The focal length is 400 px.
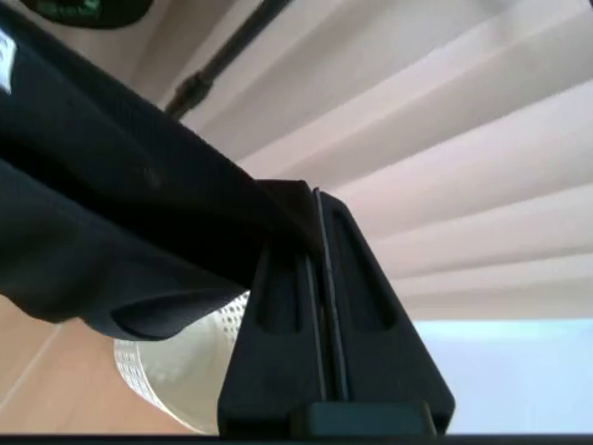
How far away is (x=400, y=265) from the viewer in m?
1.111

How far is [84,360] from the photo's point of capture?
1071 millimetres

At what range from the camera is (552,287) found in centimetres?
93.5

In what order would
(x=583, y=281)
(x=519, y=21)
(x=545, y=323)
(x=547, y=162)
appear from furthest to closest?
1. (x=545, y=323)
2. (x=583, y=281)
3. (x=547, y=162)
4. (x=519, y=21)

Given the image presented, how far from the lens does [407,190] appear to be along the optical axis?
2.842 feet

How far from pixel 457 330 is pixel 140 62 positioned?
1.153 meters

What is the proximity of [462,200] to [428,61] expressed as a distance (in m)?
0.320

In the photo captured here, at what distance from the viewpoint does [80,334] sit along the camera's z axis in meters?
1.076

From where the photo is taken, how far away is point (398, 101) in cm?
71.3

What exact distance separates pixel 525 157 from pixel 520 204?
0.405 feet

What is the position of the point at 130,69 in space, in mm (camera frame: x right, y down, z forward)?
(-421, -386, 989)

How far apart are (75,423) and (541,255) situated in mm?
1207

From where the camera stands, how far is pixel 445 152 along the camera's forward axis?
2.428 ft

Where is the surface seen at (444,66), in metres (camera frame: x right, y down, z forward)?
(0.226, -0.240, 0.621)

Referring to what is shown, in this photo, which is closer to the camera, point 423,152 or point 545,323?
point 423,152

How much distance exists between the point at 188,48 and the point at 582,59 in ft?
2.162

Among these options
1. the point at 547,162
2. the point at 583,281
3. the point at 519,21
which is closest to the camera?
the point at 519,21

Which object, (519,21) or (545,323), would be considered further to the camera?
(545,323)

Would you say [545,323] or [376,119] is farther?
[545,323]

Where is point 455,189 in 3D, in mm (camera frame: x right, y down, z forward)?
(315, -65, 810)

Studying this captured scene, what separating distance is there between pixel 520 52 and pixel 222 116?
2.141 feet

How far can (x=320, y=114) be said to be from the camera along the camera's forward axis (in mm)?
785

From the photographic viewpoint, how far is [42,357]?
1007mm
